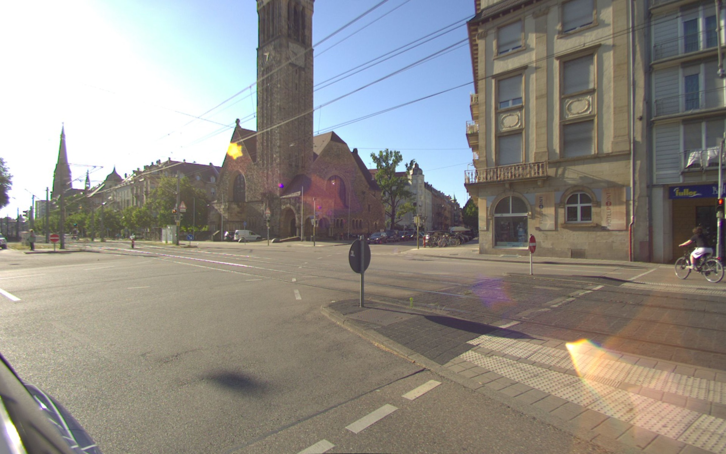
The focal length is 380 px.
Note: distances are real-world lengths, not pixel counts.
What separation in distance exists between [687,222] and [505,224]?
1117cm

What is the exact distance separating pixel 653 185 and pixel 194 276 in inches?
860

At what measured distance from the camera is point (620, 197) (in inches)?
786

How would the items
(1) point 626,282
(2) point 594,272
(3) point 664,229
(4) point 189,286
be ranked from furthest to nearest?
(3) point 664,229, (2) point 594,272, (1) point 626,282, (4) point 189,286

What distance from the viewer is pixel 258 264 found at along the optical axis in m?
17.3

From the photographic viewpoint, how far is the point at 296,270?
47.5 feet

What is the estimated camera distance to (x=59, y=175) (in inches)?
1248

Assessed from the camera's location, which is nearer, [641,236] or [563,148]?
[641,236]

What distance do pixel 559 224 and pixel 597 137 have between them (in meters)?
4.99

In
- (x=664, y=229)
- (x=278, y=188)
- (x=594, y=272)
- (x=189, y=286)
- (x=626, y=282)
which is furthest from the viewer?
(x=278, y=188)

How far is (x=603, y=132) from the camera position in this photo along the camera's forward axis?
809 inches

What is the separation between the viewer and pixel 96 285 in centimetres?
1071

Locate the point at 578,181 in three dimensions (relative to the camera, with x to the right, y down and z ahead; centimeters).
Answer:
(1249, -240, 2133)

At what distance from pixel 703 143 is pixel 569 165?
5.69 m

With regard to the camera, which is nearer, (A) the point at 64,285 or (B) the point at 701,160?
(A) the point at 64,285

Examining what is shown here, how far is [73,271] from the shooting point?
47.4 ft

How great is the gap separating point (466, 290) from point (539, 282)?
290 centimetres

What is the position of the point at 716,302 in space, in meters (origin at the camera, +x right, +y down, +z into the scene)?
(7.75, 1.60, 8.14)

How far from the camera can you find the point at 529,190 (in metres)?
23.2

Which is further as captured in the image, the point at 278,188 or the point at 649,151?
the point at 278,188

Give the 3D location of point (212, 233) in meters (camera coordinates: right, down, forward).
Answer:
(-24.72, 1.39, 64.44)

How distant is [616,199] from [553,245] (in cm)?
396

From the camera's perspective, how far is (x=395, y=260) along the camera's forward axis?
2237cm
